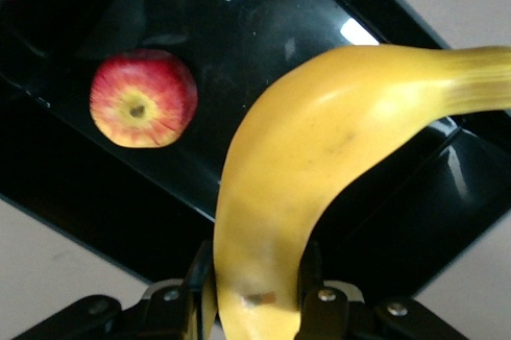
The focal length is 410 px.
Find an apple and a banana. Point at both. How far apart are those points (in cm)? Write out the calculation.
Apple: pixel (142, 88), depth ≈ 26.0 cm
Banana: pixel (339, 113), depth ≈ 11.7 cm
Difference across the image ≈ 10.9 cm
Depth difference = 26.0 − 11.7 = 14.3 cm
Total distance = √(difference across the image² + depth difference²) = √(10.9² + 14.3²) = 18.0 cm
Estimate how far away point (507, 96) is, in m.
0.114
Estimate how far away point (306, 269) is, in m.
0.139
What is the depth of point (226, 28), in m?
0.312
